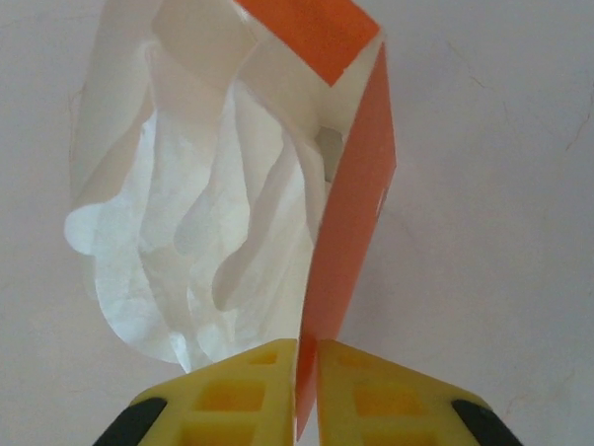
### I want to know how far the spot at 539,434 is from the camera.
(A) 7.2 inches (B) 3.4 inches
(A)

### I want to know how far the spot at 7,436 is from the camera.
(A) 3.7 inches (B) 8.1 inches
(B)

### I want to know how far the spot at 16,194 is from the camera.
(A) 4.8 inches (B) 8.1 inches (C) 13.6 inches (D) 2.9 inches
(B)

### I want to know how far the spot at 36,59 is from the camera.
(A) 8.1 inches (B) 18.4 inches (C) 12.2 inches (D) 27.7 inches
(A)

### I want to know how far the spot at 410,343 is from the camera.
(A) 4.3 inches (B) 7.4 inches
(B)

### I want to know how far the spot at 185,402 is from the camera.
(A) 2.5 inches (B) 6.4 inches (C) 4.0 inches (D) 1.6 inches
(A)

